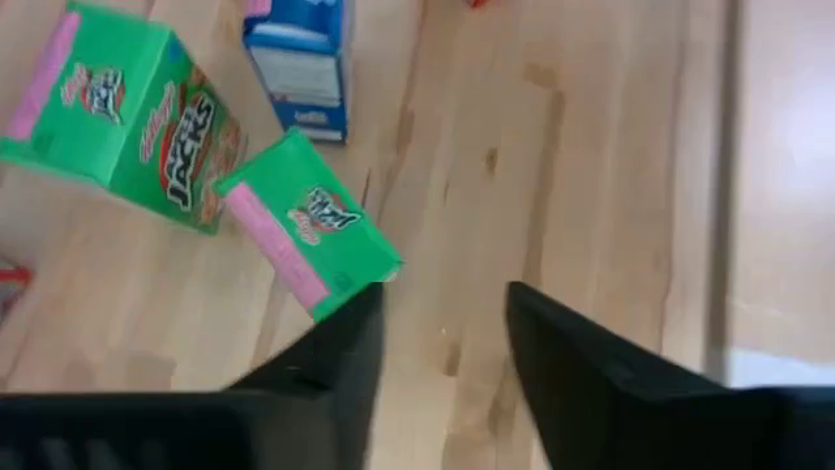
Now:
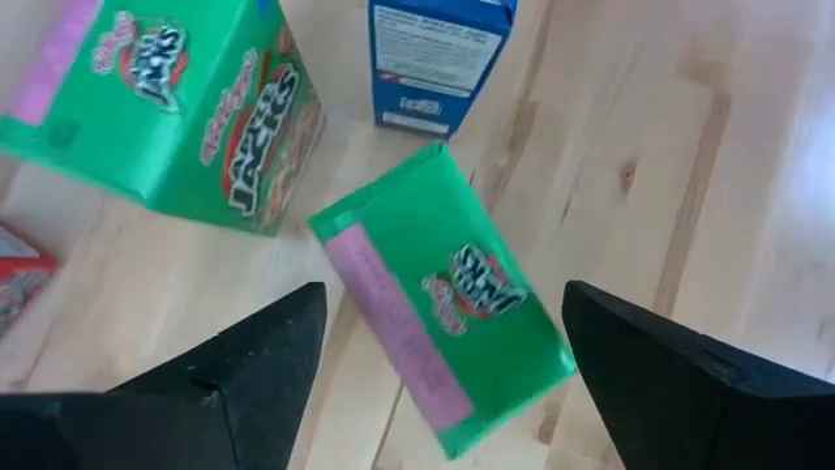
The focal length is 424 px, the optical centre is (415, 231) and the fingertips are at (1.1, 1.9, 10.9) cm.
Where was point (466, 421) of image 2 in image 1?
[324, 299]
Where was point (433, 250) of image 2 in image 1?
[294, 193]
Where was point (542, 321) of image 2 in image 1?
[372, 233]
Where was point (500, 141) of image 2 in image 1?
[388, 143]
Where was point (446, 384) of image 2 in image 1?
[309, 276]
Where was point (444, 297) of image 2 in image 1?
[304, 221]
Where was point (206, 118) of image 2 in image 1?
[141, 127]
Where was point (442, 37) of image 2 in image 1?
[300, 62]
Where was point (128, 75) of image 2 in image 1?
[86, 103]
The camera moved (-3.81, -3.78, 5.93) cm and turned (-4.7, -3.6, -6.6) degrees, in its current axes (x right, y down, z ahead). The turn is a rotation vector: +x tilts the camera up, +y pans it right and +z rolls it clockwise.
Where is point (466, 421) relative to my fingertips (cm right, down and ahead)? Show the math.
Same point in image 1: (324, 299)
Lens distortion: small
Without the rotation = (324, 299) rotated by (4.7, 3.6, 6.6) degrees = (347, 254)
Shift in y = 254 − 421 = -167 px
Pixels from centre = 254 − 231 = 23 px
Depth = (focal length × move down − pixels from centre × move ahead) ÷ shift = (424 × (-3.78) − 23 × 5.93) ÷ (-167) = (-1602.72 − 136.39) ÷ (-167) = -1739.11 ÷ (-167) = 10.4 cm
Right of the camera = (x − centre x) × depth ÷ focal length = (466 − 415) × 10.4 ÷ 424 = 1.3 cm
Down from the camera = (y − centre y) × depth ÷ focal length = (421 − 231) × 10.4 ÷ 424 = 4.7 cm
Offset = (right, down, depth) − fingertips = (1.3, 4.7, 10.4) − (1.1, 1.9, 10.9) = (0.2, 2.8, -0.5) cm
Would closing now pinch that exact spot? no
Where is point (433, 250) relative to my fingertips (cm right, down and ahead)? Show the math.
Same point in image 1: (294, 193)
Lens distortion: small
Without the rotation = (294, 193) rotated by (4.7, 3.6, 6.6) degrees = (328, 146)
Shift in x = 328 − 433 = -105 px
Pixels from centre = 328 − 415 = -87 px
Depth = (focal length × move right − pixels from centre × move ahead) ÷ shift = (424 × (-3.81) − (-87) × 5.93) ÷ (-105) = (-1615.44 − (-515.91)) ÷ (-105) = -1099.53 ÷ (-105) = 10.5 cm
Right of the camera = (x − centre x) × depth ÷ focal length = (433 − 415) × 10.5 ÷ 424 = 0.4 cm
Down from the camera = (y − centre y) × depth ÷ focal length = (250 − 231) × 10.5 ÷ 424 = 0.5 cm
Offset = (right, down, depth) − fingertips = (0.4, 0.5, 10.5) − (1.1, 1.9, 10.9) = (-0.7, -1.4, -0.4) cm
Would closing now pinch that exact spot? maybe
